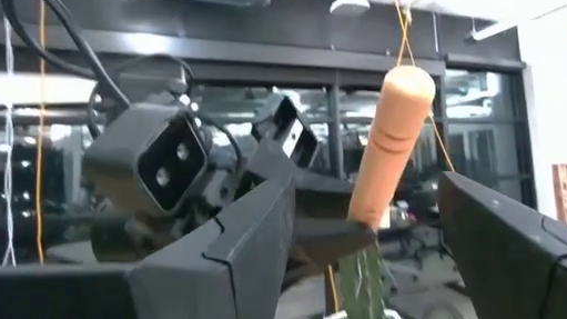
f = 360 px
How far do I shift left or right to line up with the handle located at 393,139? Right by 0.9 cm
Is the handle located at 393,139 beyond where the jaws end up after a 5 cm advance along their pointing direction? No
